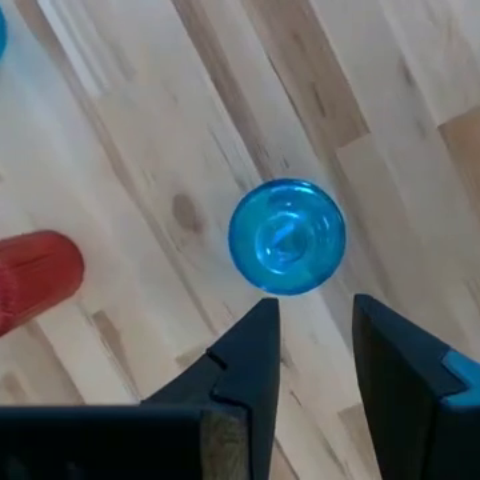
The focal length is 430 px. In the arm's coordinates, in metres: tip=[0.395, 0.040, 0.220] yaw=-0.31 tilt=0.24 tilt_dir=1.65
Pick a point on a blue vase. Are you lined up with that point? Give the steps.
Blue vase: pixel (288, 236)
Where the gripper would land: (317, 239)
Offset right in the image ≈ -0.015 m
Offset up in the image ≈ 0.002 m
Image right, in the arm's axes = (cos(yaw), sin(yaw)) = (cos(-0.31), sin(-0.31)) = (0.952, -0.305)
Image up, in the arm's axes = (-sin(yaw), cos(yaw)) = (0.305, 0.952)
Move = offset right × image right + offset up × image up = -0.015 × (0.952, -0.305) + 0.002 × (0.305, 0.952) = (-0.014, 0.006) m
New position = tip + move = (0.395, 0.040) + (-0.014, 0.006) = (0.381, 0.046) m
Distance to move = √((-0.014)² + 0.006²) = 0.015 m
Lined up (within 0.02 m)? 0.015 < 0.02, so yes
